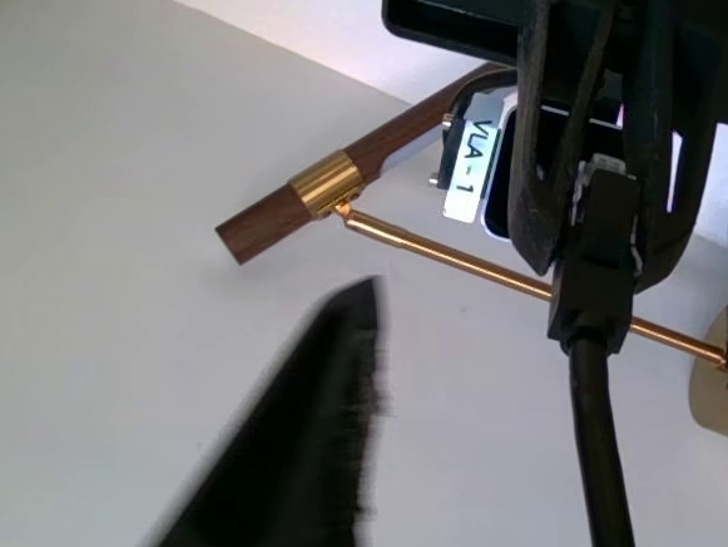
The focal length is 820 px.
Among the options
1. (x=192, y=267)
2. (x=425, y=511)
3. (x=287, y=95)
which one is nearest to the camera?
(x=425, y=511)

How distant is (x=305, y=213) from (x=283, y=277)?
0.195 feet

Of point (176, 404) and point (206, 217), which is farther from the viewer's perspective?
point (206, 217)

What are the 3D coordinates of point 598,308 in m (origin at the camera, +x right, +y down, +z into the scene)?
(0.036, 0.005, 0.123)

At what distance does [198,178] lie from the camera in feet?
2.365

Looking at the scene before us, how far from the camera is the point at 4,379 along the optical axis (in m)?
0.568

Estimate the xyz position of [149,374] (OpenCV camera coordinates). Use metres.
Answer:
(-0.143, 0.071, 0.597)

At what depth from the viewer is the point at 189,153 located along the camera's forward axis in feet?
2.412

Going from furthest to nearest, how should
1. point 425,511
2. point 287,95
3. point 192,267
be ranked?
point 287,95, point 192,267, point 425,511

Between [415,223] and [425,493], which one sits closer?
[425,493]

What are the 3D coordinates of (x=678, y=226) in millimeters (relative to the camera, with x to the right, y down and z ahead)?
(58, -9, 146)

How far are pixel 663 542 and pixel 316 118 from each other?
0.489 m

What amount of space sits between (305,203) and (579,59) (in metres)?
0.502

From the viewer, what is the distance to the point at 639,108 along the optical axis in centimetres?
15.6

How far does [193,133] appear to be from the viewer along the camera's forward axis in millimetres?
752

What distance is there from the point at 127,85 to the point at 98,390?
0.998 ft

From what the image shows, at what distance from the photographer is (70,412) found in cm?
56.4

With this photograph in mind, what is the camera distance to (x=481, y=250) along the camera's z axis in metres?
0.760

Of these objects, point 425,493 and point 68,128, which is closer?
point 425,493

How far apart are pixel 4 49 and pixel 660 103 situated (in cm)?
71.3

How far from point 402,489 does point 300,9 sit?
1.558 ft

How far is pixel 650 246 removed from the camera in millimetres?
140

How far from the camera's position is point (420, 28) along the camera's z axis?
0.210 m
